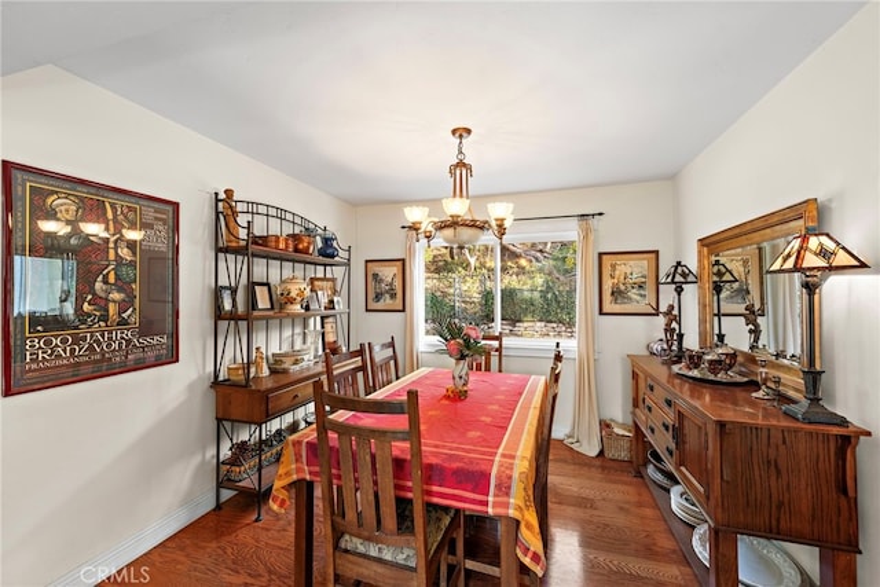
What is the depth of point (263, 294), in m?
2.795
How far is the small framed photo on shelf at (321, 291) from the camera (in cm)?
343.4
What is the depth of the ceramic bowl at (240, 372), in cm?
248.6
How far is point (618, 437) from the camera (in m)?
3.180
